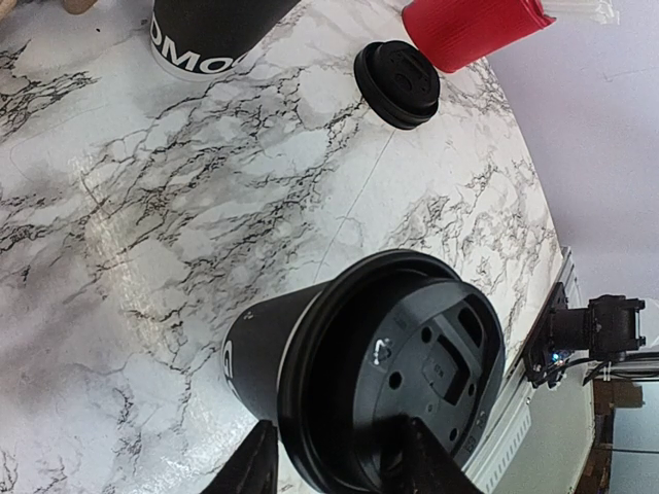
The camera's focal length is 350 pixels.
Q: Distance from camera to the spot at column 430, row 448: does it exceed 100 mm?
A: No.
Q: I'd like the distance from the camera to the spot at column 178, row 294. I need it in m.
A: ~0.169 m.
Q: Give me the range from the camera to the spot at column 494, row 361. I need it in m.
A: ~0.116 m.
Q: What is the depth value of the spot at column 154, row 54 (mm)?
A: ~168 mm.
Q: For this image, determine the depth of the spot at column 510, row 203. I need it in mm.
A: ~414 mm.
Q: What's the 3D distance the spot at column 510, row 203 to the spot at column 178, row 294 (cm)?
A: ~40.6 cm.
